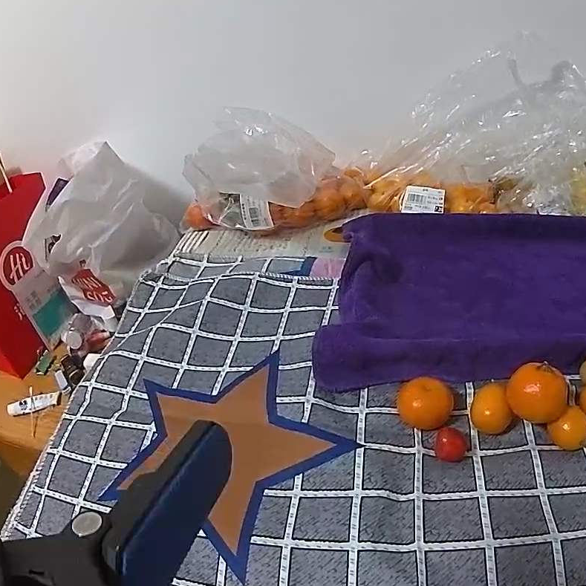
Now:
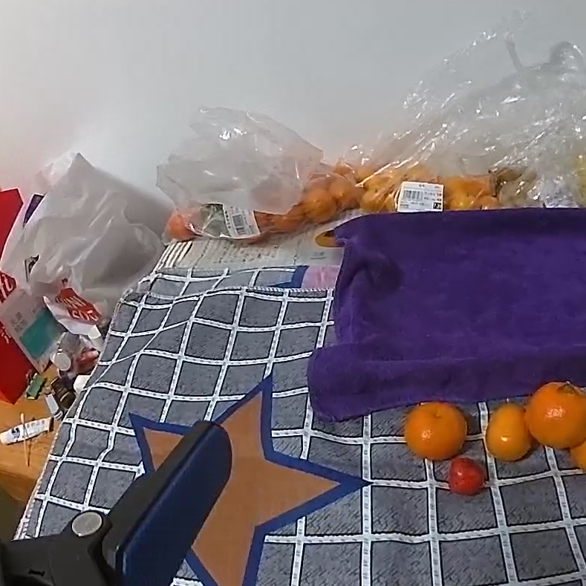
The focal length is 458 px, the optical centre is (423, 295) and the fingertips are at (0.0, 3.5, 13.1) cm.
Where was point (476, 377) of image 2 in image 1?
[467, 360]
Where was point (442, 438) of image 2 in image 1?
[430, 409]
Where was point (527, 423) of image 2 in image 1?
[509, 400]
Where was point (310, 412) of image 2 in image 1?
[312, 382]
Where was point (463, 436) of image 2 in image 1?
[450, 410]
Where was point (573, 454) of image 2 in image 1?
[550, 430]
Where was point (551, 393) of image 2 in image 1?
[530, 371]
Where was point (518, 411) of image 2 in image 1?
[500, 389]
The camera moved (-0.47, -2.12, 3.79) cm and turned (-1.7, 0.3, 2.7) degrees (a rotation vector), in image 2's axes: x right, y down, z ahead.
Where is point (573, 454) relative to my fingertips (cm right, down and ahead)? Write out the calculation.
Match in image 1: (550, 430)
Lens distortion: too large to triangulate
Estimated depth: about 27.9 cm
Right of the camera: about 10.0 cm
Down from the camera: about 10.5 cm
From the fingertips = (right, down, depth) - fingertips = (10.0, 10.5, 27.9) - (0.0, 3.5, 13.1) = (10.0, 7.0, 14.8) cm
Is that point where the fingertips would close? no
